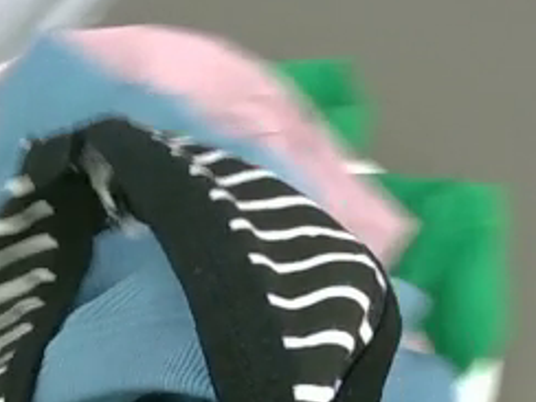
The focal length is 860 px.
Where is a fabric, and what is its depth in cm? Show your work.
Pixel: (231, 86)
Opposite edges: (132, 27), (409, 222)
Size in the image = sqrt((409 - 132)**2 + (222 - 27)**2) = 339 px
Actual size ~ 13.0 cm
Distance = focal length * actual size / size in the image = 860 * 13.0 / 339 = 33.0 cm
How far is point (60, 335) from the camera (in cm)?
16.3
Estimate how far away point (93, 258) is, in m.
0.172
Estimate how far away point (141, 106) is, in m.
0.292
